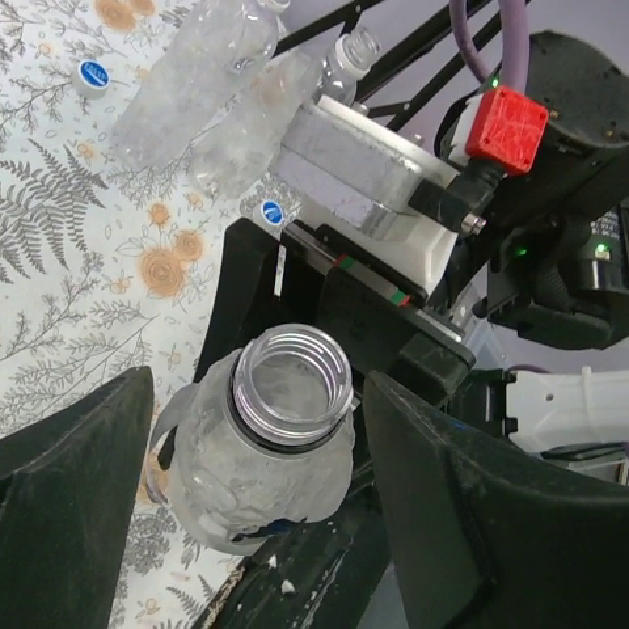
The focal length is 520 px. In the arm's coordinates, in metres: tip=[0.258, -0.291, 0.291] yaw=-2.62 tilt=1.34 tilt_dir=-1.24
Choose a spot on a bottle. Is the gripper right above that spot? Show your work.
Bottle: pixel (224, 42)
Where the gripper would land: (257, 381)
Offset right in the image ≈ 0.043 m, after correcting for the viewing angle (in raw pixels, the point is left of the landing spot)
Offset up in the image ≈ 0.265 m
Image right, in the arm's axes = (cos(yaw), sin(yaw)) = (cos(-2.62), sin(-2.62)) = (-0.867, -0.498)
Image up, in the arm's axes = (-sin(yaw), cos(yaw)) = (0.498, -0.867)
Move = offset right × image right + offset up × image up = 0.043 × (-0.867, -0.498) + 0.265 × (0.498, -0.867) = (0.095, -0.251) m
Goal = tip + move = (0.258, -0.291) + (0.095, -0.251) = (0.353, -0.542) m
Distance to move = √(0.095² + (-0.251)²) = 0.268 m
Lined up (within 0.02 m)? 0.268 ≥ 0.02, so no
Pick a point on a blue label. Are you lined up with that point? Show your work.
Blue label: pixel (93, 72)
Where the gripper would land: (257, 381)
Offset right in the image ≈ -0.003 m
Offset up in the image ≈ 0.328 m
Image right, in the arm's axes = (cos(yaw), sin(yaw)) = (cos(-2.62), sin(-2.62)) = (-0.867, -0.498)
Image up, in the arm's axes = (-sin(yaw), cos(yaw)) = (0.498, -0.867)
Move = offset right × image right + offset up × image up = -0.003 × (-0.867, -0.498) + 0.328 × (0.498, -0.867) = (0.166, -0.283) m
Goal = tip + move = (0.258, -0.291) + (0.166, -0.283) = (0.424, -0.574) m
Distance to move = √(0.166² + (-0.283)²) = 0.328 m
Lined up (within 0.02 m)? 0.328 ≥ 0.02, so no
